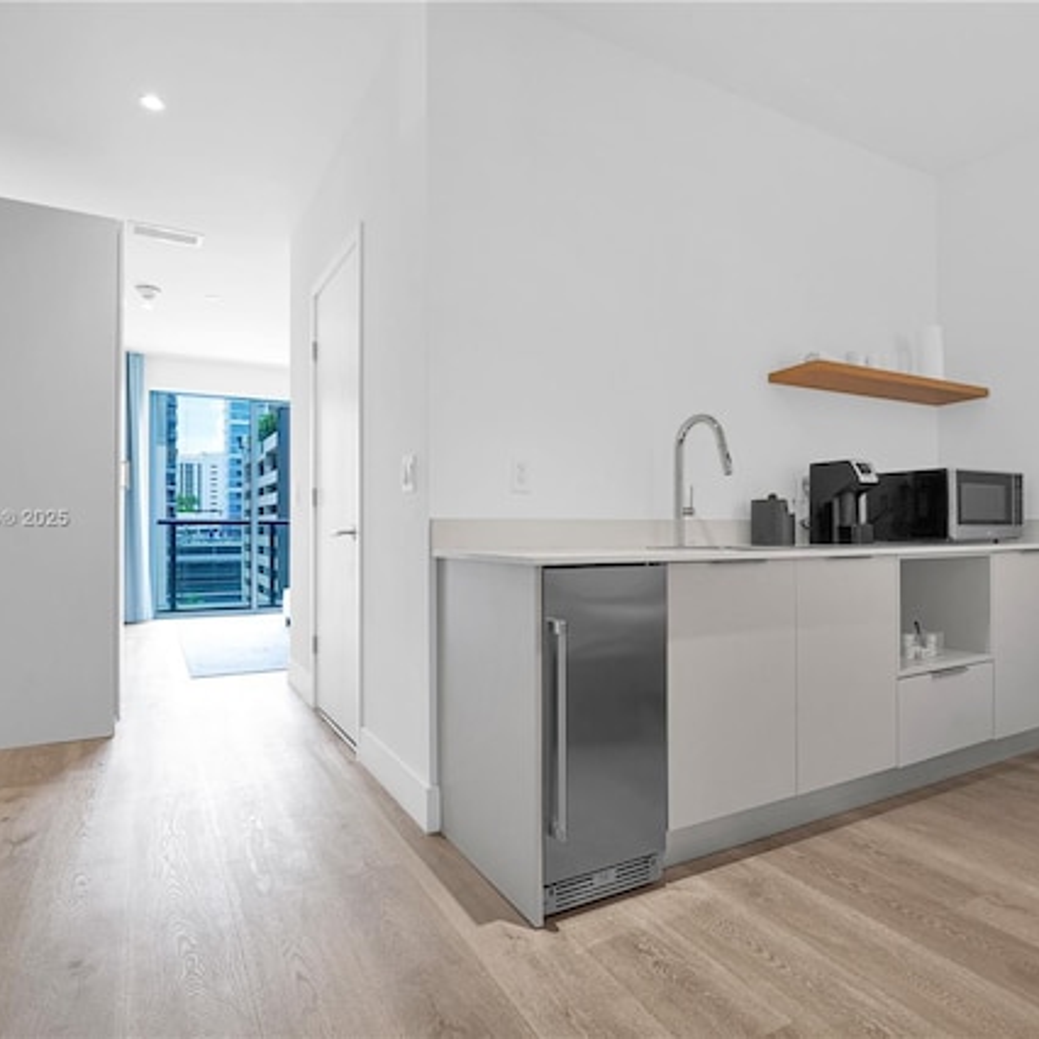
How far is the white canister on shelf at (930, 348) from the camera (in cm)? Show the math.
Edges: (929, 323), (933, 378)
True span ~ 23.7 cm
Span in the image = sqrt((933 - 929)**2 + (378 - 323)**2) = 55 px
Focal length ~ 740 px
Distance = focal length * true span / span in the image = 740 * 23.7 / 55 = 318.9 cm
